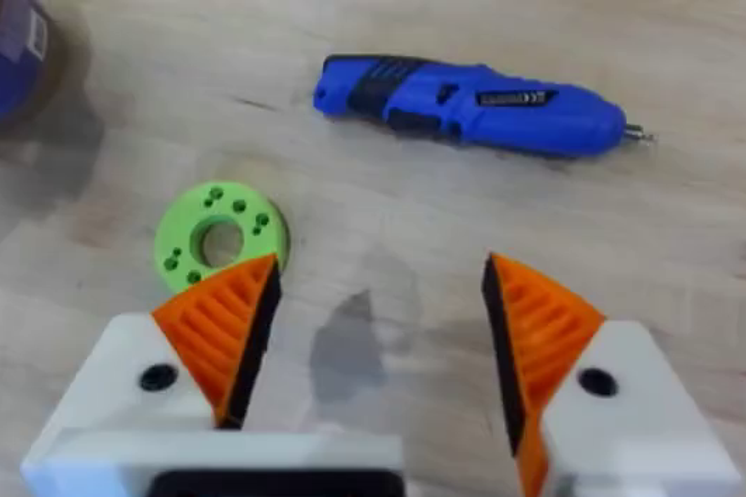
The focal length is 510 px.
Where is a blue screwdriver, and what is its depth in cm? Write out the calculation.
Pixel: (467, 104)
Endpoints: (320, 81), (644, 129)
Size in the image = sqrt((644 - 320)**2 + (129 - 81)**2) = 328 px
True size ~ 22.5 cm
Distance from the camera = focal length * true size / size in the image = 510 * 22.5 / 328 = 35.0 cm
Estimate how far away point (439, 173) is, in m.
0.368
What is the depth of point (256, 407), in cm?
34.7
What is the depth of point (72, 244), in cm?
37.8
